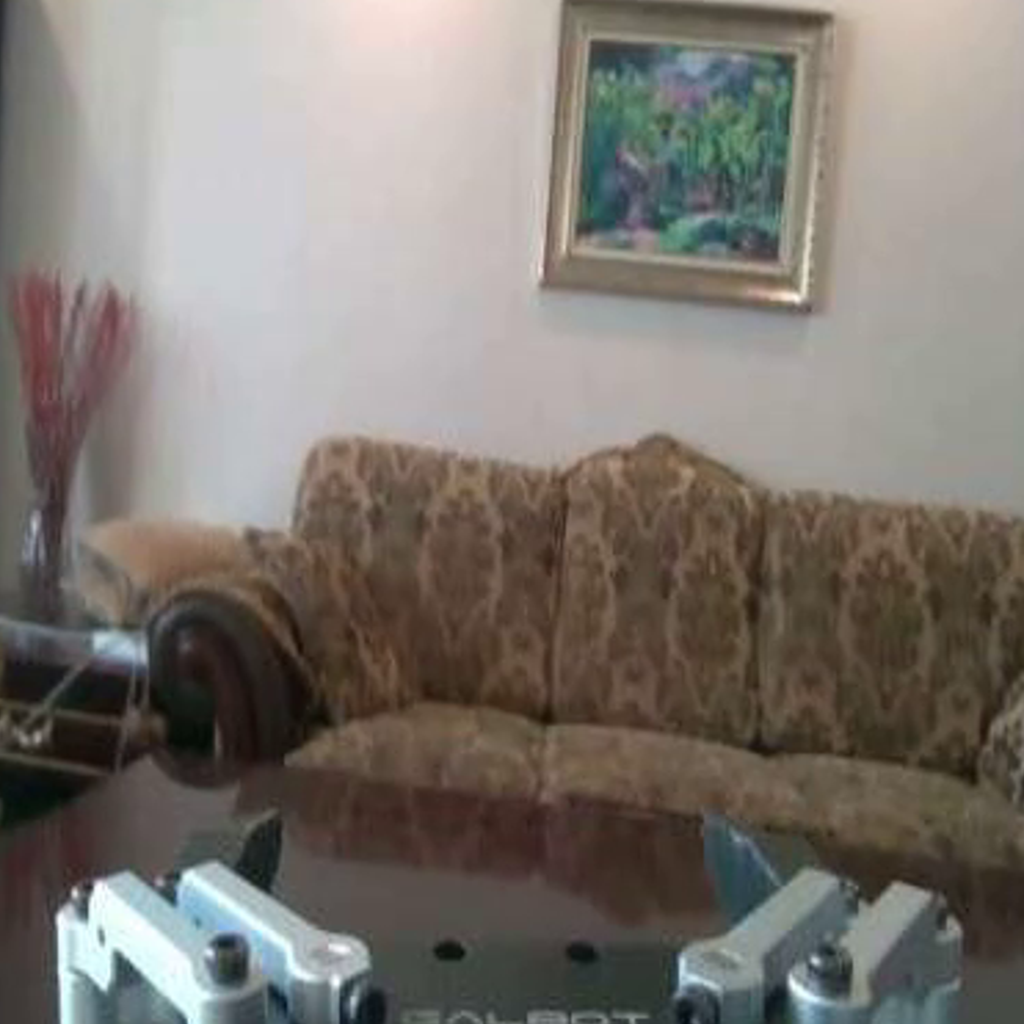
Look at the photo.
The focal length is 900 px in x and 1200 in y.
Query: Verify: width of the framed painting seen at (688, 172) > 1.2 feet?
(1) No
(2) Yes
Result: 2
